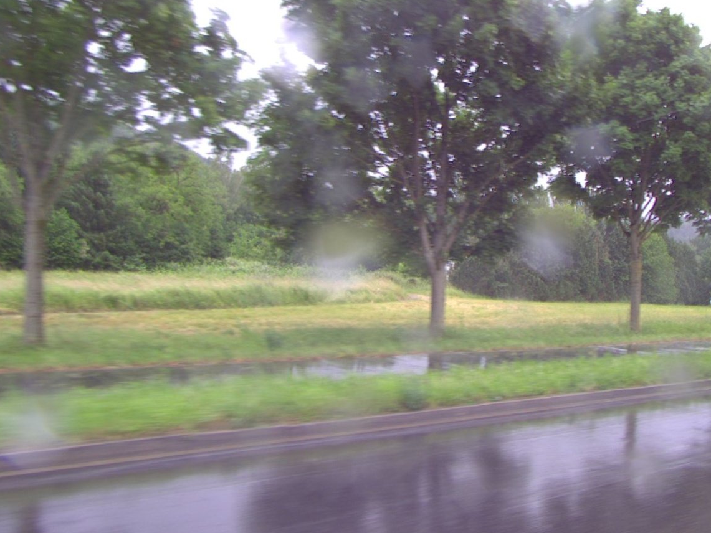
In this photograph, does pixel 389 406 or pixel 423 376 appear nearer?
pixel 389 406

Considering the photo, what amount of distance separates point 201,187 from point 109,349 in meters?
57.8

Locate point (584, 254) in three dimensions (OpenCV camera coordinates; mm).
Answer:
(27832, -1457, 72142)

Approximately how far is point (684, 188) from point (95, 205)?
53.3 m

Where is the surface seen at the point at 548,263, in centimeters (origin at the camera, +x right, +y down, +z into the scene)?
(2061, -34, 6385)

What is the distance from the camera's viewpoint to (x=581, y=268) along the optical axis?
69651 millimetres

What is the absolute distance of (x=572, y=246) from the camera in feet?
229

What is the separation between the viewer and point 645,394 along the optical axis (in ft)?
33.2

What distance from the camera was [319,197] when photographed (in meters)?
15.6

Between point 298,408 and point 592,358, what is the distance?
6096mm

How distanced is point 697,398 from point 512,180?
7.77m

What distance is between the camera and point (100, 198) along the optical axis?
5928cm

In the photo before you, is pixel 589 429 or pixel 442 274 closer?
pixel 589 429

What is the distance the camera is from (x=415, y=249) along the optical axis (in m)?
16.5

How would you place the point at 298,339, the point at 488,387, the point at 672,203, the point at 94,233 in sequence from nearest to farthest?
the point at 488,387
the point at 298,339
the point at 672,203
the point at 94,233

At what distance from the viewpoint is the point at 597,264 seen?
76.2 m

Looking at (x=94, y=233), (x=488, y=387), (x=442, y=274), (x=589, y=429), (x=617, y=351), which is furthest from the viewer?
(x=94, y=233)

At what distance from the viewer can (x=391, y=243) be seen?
16365mm

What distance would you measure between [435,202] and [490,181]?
131 inches

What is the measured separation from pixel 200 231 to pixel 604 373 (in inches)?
2598

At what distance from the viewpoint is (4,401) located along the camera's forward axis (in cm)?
645

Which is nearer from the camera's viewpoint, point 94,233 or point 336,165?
point 336,165

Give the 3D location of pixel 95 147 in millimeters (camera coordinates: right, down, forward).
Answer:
(-4897, -2165, 12463)
